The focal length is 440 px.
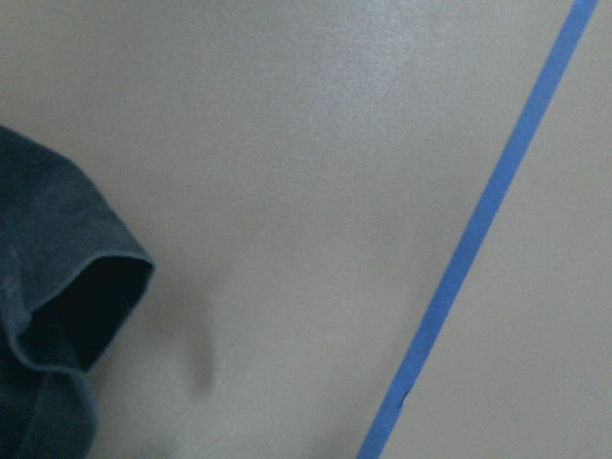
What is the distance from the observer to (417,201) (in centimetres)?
18.9

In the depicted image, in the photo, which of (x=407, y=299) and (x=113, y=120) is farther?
(x=407, y=299)

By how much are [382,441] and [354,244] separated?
0.295ft

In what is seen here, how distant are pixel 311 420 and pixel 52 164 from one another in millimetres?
142

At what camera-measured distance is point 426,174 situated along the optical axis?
188mm

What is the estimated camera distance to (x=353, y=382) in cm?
19.1

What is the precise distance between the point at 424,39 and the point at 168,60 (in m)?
0.102

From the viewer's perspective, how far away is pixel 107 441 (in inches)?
6.78

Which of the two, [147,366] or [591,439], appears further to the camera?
[591,439]

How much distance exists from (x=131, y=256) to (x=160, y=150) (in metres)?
0.041

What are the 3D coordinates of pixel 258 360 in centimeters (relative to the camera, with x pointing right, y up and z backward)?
(-2.0, -5.4, -18.2)

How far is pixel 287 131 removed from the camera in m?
0.174

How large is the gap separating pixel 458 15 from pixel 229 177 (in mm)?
116

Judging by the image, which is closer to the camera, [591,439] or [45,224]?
[45,224]

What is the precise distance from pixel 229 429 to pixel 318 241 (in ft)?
0.281

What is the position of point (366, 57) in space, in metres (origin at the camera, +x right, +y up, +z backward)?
(0.024, 0.068, -0.178)

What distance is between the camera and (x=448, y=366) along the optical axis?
20.0 centimetres

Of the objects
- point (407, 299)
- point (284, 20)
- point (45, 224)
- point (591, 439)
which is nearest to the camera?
point (45, 224)

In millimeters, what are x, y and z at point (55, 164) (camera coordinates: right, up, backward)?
(-87, 22, -153)

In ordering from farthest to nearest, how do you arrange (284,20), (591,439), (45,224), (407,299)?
(591,439)
(407,299)
(284,20)
(45,224)

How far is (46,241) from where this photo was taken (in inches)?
5.61

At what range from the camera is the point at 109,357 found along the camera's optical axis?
169 mm

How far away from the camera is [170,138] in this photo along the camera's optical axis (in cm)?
16.6
